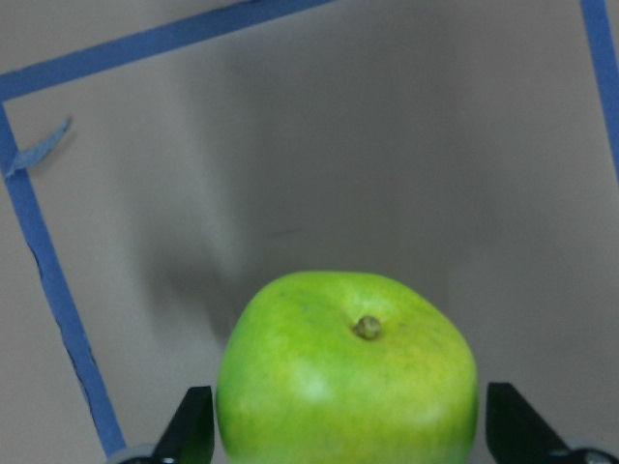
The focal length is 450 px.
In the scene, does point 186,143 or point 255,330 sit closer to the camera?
point 255,330

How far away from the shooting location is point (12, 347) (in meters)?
0.183

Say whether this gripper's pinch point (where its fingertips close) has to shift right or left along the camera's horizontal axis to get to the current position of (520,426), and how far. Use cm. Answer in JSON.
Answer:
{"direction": "right", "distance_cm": 4.4}

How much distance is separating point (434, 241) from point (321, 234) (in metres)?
0.047

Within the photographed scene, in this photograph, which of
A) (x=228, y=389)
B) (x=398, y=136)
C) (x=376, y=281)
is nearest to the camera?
(x=228, y=389)

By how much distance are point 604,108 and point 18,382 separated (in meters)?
0.266

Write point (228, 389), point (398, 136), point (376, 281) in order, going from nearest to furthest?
1. point (228, 389)
2. point (376, 281)
3. point (398, 136)

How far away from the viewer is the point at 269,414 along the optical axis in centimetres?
12.7

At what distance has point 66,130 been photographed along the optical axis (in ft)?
0.574

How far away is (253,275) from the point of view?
184 mm

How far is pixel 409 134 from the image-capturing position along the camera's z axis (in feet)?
0.593

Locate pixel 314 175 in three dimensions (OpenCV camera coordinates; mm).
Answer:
(1, -24, 181)

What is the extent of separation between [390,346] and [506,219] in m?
0.086

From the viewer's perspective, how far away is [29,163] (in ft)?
0.577

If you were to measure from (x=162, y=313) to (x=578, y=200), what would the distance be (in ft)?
0.585

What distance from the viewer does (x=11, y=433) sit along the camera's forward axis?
7.36 inches

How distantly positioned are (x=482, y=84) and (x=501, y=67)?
0.010 metres

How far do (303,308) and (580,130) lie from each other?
13.7cm

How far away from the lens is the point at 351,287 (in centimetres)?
15.3

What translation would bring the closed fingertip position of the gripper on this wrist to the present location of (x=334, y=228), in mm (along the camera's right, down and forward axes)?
(-3, -60, 23)

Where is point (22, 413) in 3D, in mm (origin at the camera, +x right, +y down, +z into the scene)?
(-121, 75, 186)

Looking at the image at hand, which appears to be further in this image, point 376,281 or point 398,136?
point 398,136

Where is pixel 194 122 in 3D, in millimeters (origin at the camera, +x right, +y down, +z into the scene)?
(-46, -44, 177)

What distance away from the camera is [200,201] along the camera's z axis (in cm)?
18.0

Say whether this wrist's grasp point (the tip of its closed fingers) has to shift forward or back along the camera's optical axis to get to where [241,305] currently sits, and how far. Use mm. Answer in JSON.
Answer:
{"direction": "forward", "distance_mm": 25}

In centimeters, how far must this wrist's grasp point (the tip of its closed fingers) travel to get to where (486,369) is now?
7.1
